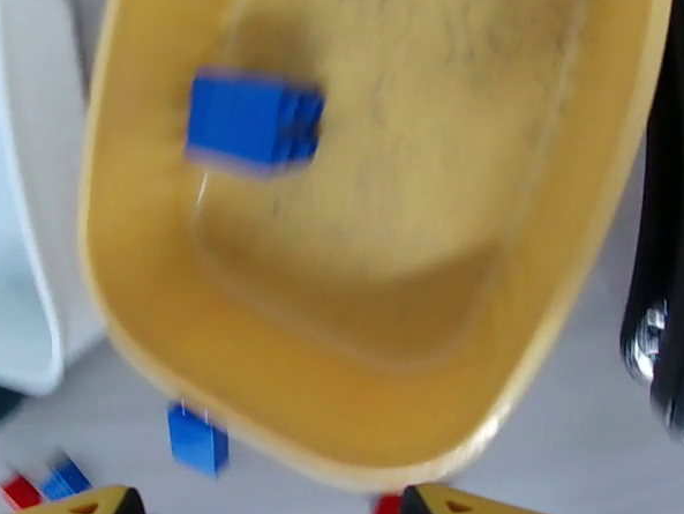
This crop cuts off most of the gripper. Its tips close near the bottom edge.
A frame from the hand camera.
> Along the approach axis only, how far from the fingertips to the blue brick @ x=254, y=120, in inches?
Approx. 4.3 inches.
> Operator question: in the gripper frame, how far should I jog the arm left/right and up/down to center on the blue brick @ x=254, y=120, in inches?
Left by 0.4 inches, then up by 2.2 inches.
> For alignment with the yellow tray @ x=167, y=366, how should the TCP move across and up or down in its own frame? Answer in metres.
Left by 0.044 metres, then down by 0.028 metres.
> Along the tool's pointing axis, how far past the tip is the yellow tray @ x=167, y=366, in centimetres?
Approx. 8.3 centimetres.
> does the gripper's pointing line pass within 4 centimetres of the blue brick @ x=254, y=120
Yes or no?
No.
